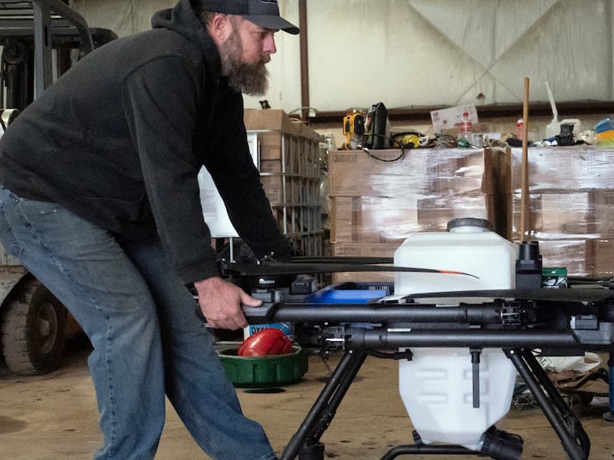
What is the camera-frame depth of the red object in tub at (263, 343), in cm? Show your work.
Edge pixels: (237, 352), (297, 348)
Physical size across the line of sight ≈ 29.4 cm
Size in pixels = √((297 - 237)² + (352 - 348)²) = 60 px
Focal length ≈ 980 px
Depth = focal length × physical size / size in pixels = 980 × 29.4 / 60 = 480.2 cm
